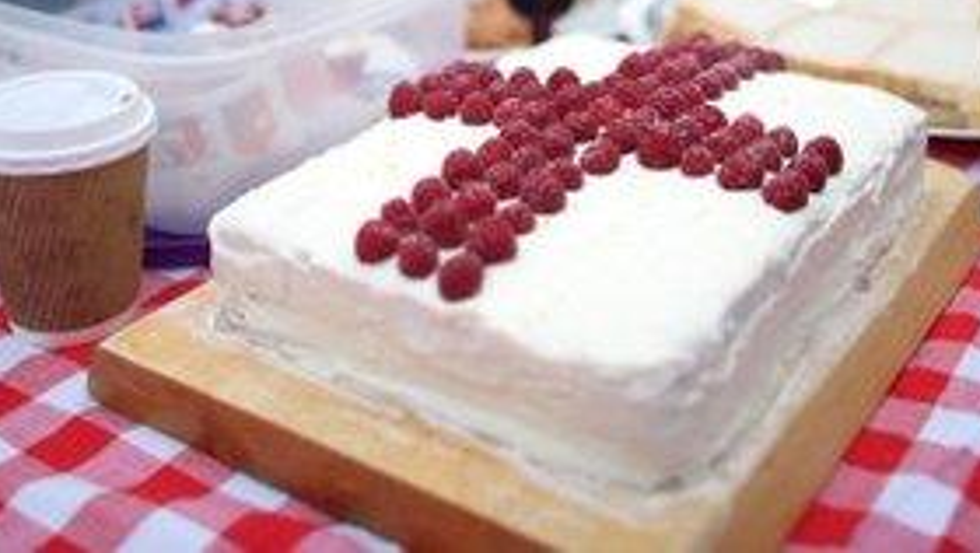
Determine the physical width of the white frosted cake near <582, 250>. In centimetres, please. approx. 20.1 cm
how big is the white frosted cake near <582, 250> lengthwise
In centimetres, please. approx. 31.2 cm
For this image, determine the depth of the white frosted cake near <582, 250>. In centimetres, please. approx. 88.7 cm
